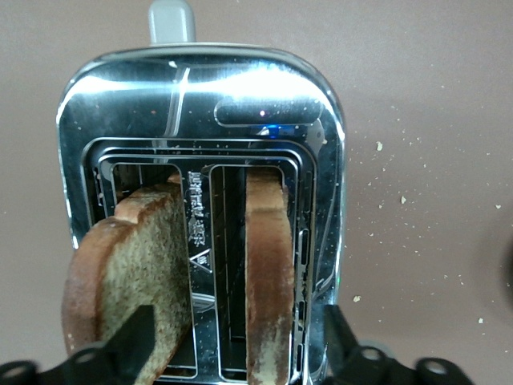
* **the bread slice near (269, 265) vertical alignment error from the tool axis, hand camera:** 4.1 centimetres up
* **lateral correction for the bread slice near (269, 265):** right
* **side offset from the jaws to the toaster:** 1.8 centimetres left
